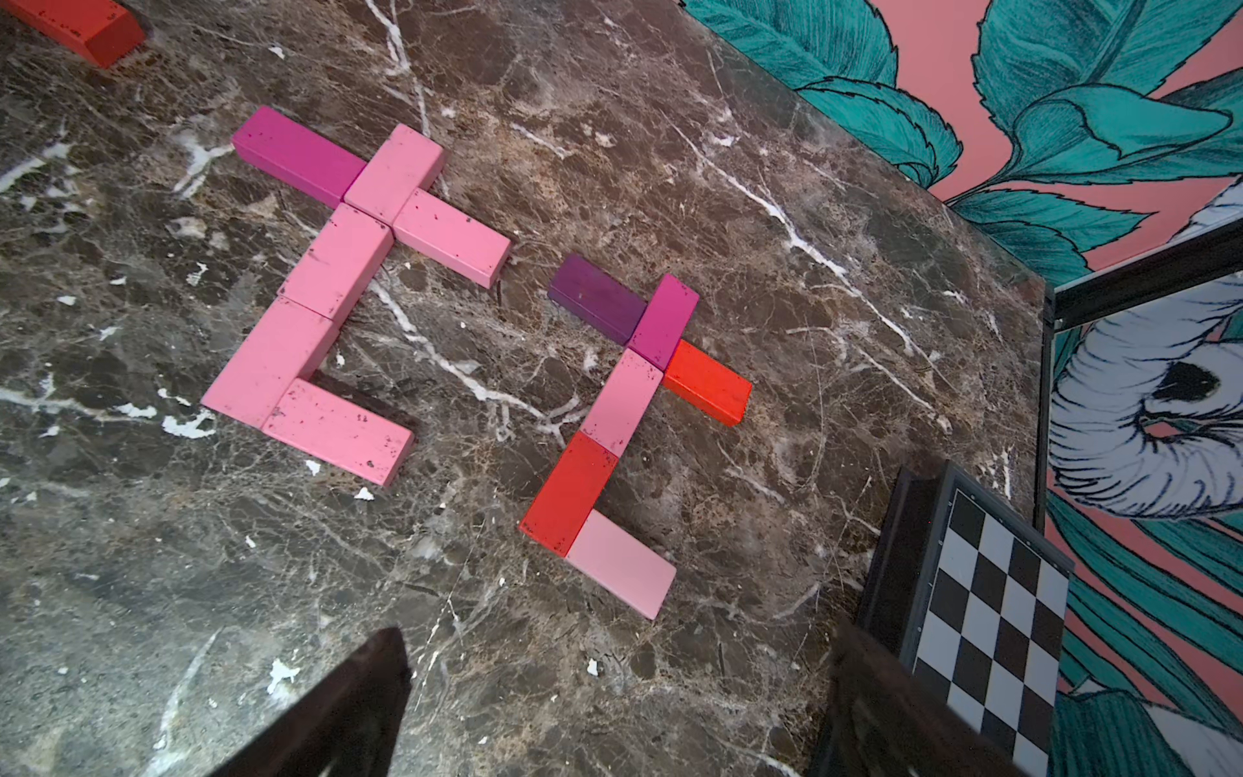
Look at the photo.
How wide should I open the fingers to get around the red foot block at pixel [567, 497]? Something like 3 centimetres.
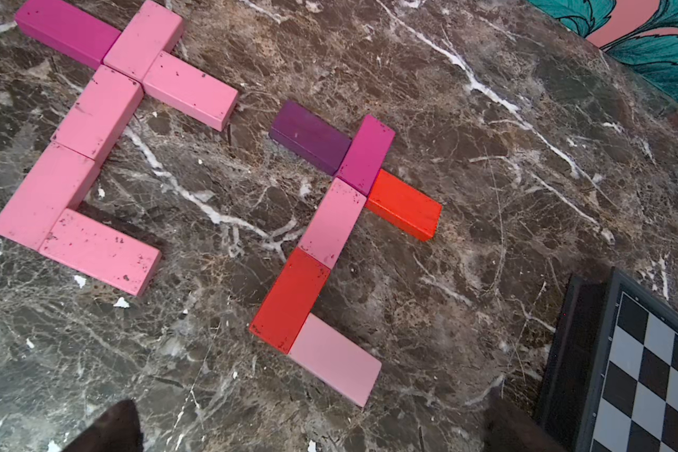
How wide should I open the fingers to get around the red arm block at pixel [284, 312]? Something like 3 centimetres.
